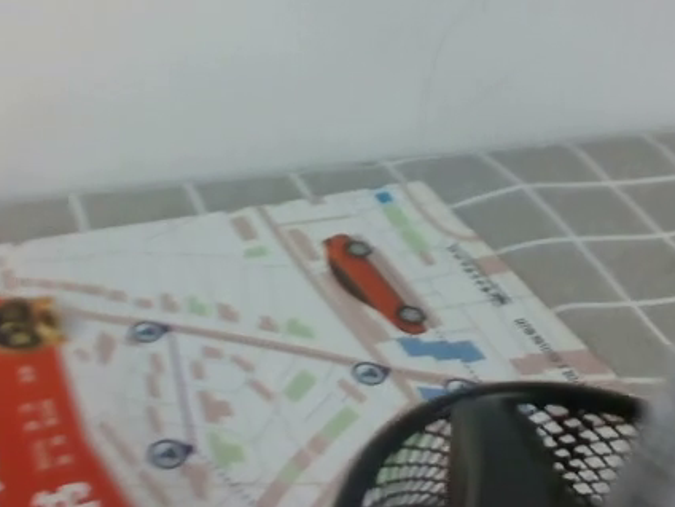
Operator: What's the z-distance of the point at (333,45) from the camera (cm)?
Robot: Roughly 40.0 centimetres
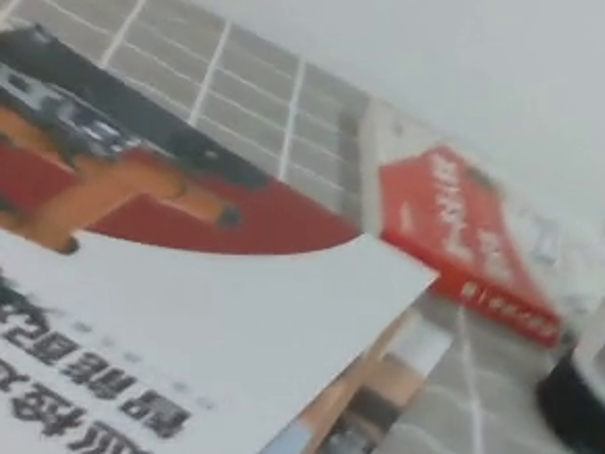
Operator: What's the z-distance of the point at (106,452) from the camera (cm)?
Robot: Roughly 33.1 centimetres
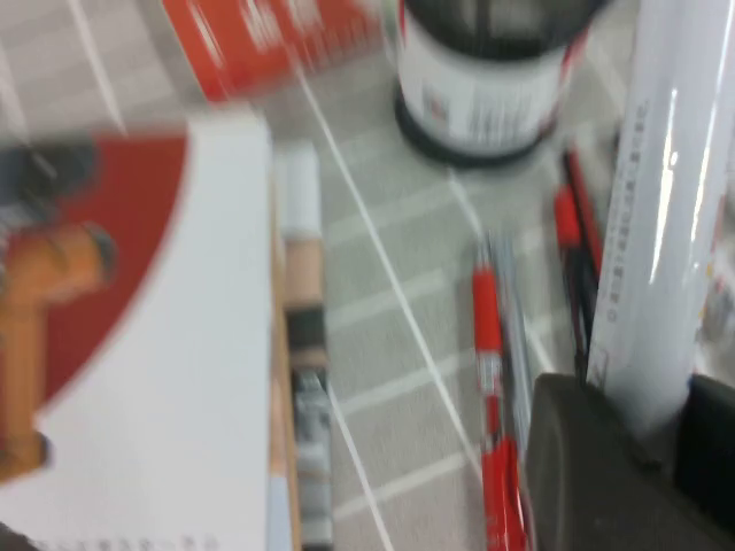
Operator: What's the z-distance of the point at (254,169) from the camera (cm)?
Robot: Roughly 33.6 centimetres
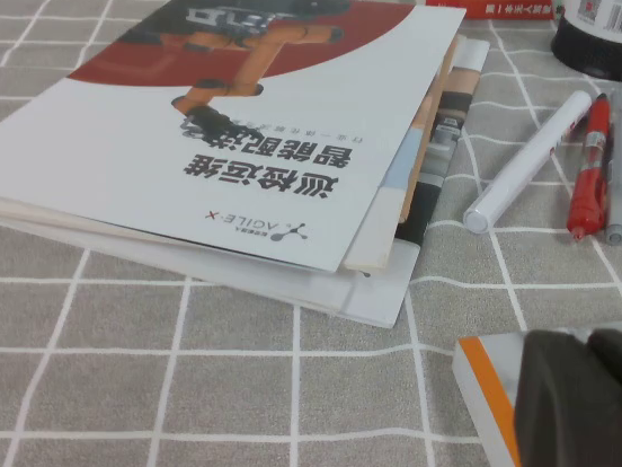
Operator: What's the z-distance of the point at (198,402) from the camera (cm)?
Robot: Roughly 25.8 centimetres
